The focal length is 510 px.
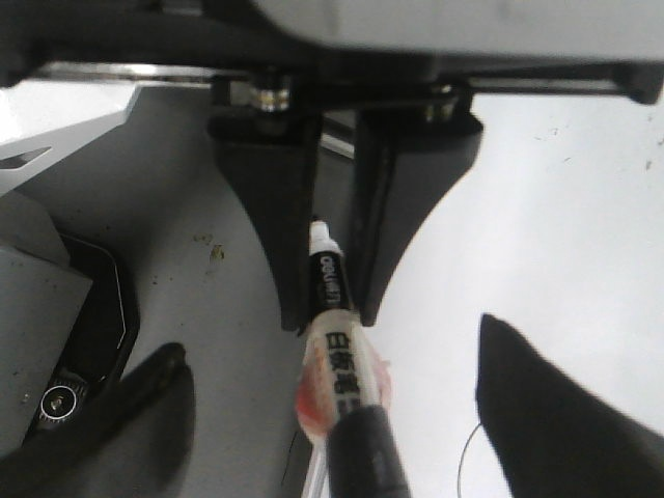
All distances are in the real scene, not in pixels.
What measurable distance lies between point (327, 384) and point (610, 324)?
27.5 centimetres

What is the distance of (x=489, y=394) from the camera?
111 millimetres

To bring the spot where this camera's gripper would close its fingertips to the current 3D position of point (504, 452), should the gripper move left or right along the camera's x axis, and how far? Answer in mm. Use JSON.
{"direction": "right", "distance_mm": 33}

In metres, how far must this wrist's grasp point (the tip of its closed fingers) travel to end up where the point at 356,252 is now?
0.039

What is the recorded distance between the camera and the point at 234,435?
1.069 metres

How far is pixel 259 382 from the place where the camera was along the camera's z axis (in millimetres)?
1108

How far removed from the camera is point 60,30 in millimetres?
84

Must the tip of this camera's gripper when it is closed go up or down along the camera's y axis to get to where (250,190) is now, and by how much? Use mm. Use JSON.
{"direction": "up", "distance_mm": 42}

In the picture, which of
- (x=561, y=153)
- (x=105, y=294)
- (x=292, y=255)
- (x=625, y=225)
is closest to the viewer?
(x=292, y=255)

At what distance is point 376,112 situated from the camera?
0.114 meters

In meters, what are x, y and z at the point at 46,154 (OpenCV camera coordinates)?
(-0.209, -0.061, 0.381)

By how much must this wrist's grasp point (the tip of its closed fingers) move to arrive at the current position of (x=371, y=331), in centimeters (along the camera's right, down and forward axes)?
(3.5, 5.1, 33.4)

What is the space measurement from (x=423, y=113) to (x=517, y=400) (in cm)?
6.0

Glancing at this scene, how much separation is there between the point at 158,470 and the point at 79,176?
1098 millimetres

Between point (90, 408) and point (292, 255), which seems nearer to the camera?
point (90, 408)

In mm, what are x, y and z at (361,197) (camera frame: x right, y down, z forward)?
(9, -10, 132)

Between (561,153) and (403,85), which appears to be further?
(561,153)

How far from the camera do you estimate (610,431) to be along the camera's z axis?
75 millimetres

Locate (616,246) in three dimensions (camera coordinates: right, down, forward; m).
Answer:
(0.194, 0.006, 0.348)

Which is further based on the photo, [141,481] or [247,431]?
[247,431]

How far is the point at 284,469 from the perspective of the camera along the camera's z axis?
3.586ft

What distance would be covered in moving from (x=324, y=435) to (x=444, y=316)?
30.1 centimetres

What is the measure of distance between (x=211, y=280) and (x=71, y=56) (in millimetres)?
1052

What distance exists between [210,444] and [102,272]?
0.410m

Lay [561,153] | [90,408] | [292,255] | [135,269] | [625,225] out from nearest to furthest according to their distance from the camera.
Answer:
[90,408] < [292,255] < [625,225] < [561,153] < [135,269]

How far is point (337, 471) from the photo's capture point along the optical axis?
0.381ft

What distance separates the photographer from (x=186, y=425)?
11.0cm
